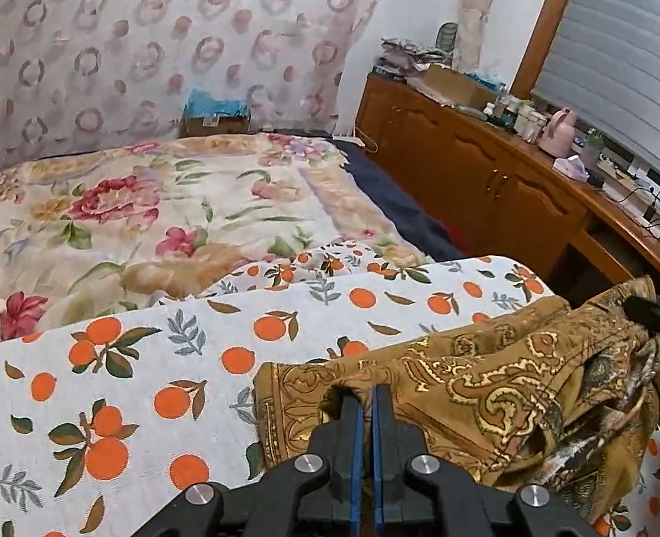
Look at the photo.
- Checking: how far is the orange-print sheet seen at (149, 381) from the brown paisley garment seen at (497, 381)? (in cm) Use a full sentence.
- The distance from the orange-print sheet seen at (149, 381) to the brown paisley garment seen at (497, 381) is 18.5cm.
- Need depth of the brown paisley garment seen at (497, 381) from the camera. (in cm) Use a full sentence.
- Along the camera's viewing axis, the brown paisley garment seen at (497, 381) is 14.1cm out.
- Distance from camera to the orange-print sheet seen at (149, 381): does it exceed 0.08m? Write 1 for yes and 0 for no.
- 1
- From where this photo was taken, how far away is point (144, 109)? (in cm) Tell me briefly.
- Point (144, 109) appears at a camera distance of 148.5cm.
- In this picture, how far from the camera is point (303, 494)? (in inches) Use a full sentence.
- Seen from the camera, point (303, 494) lies at a depth of 2.6in.
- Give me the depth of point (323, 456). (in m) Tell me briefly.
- Point (323, 456) lies at roughly 0.078m from the camera.
